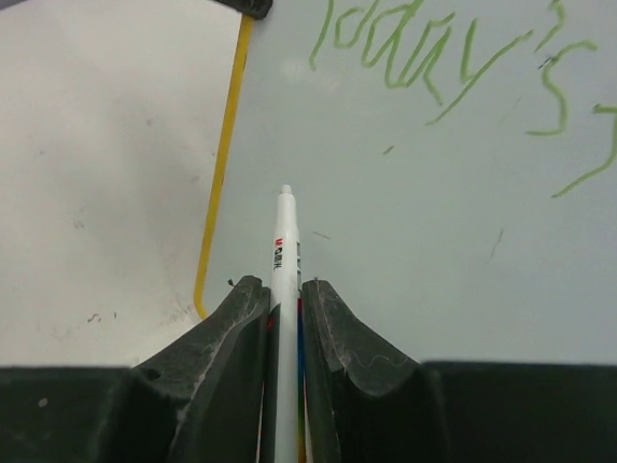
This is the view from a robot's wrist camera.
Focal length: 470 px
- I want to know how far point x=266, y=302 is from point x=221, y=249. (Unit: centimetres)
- 17.4 cm
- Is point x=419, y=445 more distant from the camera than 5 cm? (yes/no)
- No
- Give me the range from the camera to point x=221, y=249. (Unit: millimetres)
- 296 mm
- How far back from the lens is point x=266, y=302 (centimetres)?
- 12.7 cm
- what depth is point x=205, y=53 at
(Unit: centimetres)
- 48.5 cm
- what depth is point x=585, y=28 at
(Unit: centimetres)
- 19.1 cm
